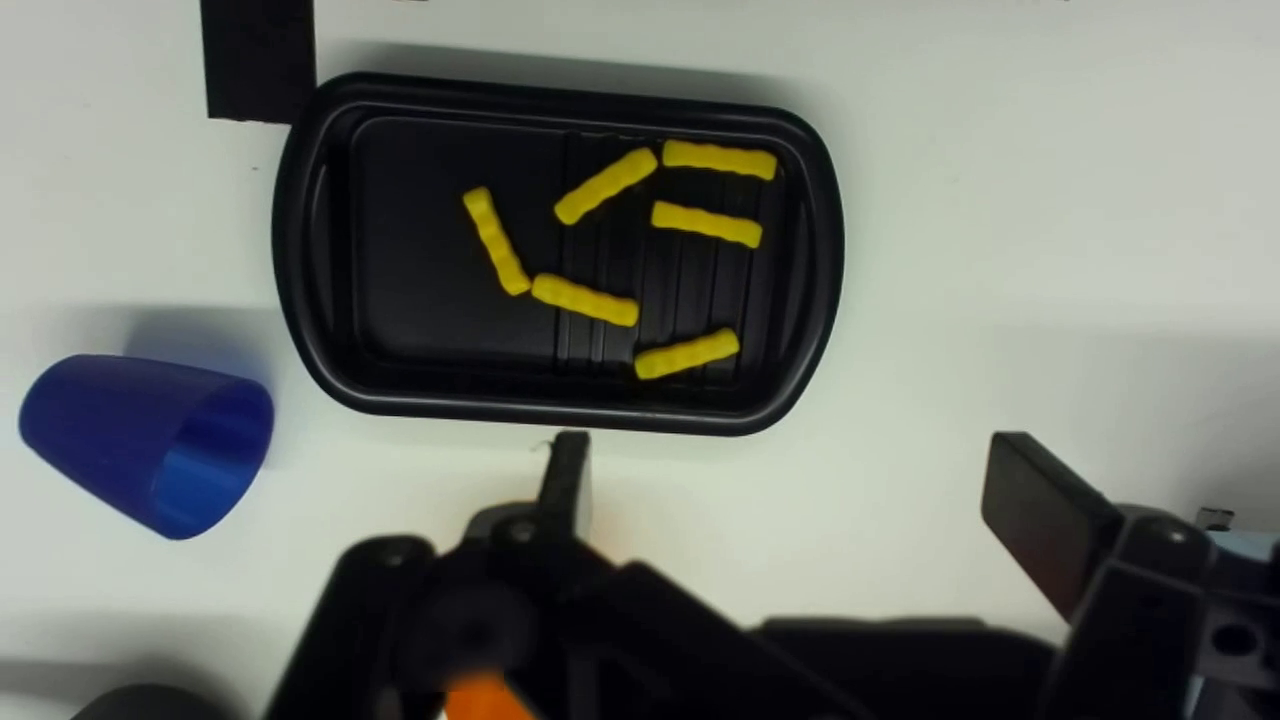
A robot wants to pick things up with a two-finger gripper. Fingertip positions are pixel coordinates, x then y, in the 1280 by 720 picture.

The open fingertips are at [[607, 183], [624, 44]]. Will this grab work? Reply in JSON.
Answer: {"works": true}

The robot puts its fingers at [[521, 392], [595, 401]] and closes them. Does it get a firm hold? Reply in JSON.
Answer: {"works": false, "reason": "too_narrow"}

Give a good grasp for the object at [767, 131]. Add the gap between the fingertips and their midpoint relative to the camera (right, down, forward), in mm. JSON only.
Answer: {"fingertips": [[557, 431], [560, 361]], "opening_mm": 38, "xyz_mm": [-43, 18, 376]}

